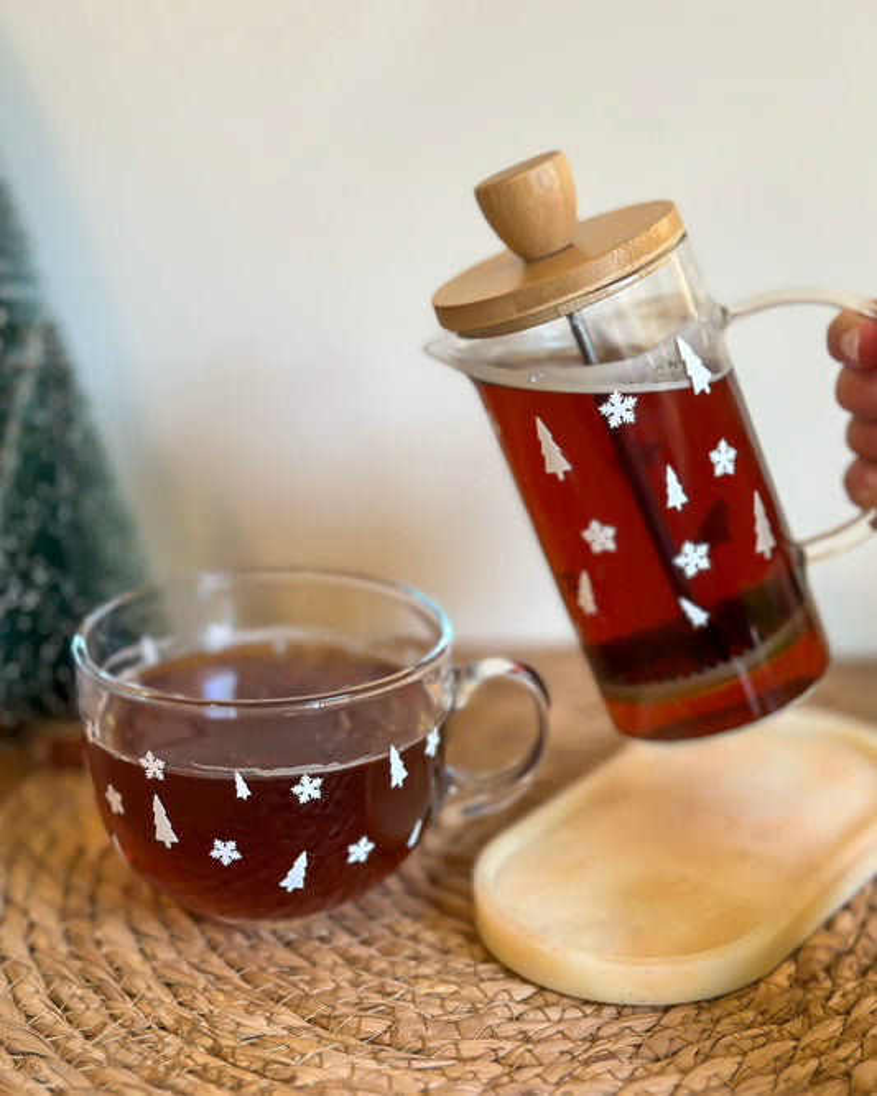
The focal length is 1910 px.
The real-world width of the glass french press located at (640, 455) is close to 11.8 centimeters.
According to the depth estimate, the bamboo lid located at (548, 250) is 55.6 centimeters from the camera.
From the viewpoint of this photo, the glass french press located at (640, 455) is 56.0 centimeters away.
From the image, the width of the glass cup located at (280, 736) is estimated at 13.7 centimeters.
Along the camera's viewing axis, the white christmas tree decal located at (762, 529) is 58.3 centimeters out.
